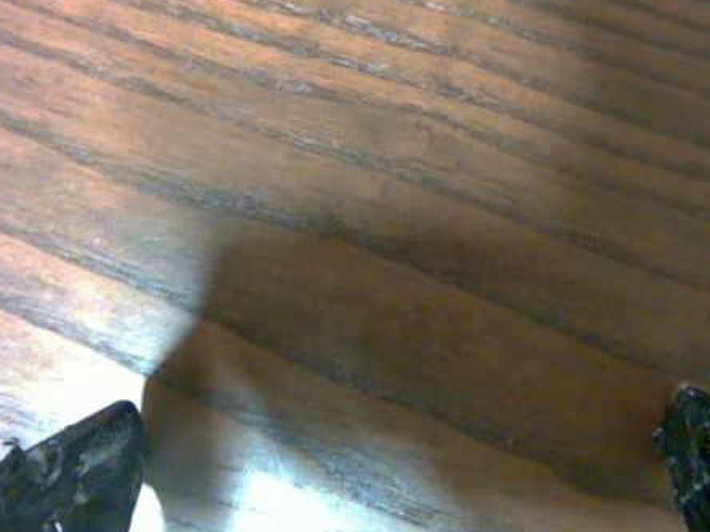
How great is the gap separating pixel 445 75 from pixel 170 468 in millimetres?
92

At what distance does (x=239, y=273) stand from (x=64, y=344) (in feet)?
0.12

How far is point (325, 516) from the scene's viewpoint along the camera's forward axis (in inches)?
3.98

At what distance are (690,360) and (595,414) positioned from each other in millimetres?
21

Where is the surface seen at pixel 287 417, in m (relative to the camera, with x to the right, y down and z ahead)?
(-0.013, 0.029, 0.101)

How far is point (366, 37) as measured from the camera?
9.6 cm

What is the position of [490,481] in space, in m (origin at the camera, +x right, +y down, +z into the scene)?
(0.026, 0.041, 0.098)

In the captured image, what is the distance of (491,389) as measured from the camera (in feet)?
0.32

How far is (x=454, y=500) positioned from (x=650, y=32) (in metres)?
0.10

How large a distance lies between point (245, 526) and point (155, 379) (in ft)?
0.11

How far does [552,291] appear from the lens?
0.10 m

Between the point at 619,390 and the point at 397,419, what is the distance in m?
0.04

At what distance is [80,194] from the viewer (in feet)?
0.34

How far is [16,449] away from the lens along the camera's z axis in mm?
106

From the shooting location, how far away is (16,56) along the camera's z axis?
0.334 ft

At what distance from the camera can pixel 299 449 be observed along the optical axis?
0.331ft

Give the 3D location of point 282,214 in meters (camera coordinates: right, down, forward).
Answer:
(-0.013, -0.010, 0.099)

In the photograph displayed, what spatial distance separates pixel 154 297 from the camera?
0.10 meters
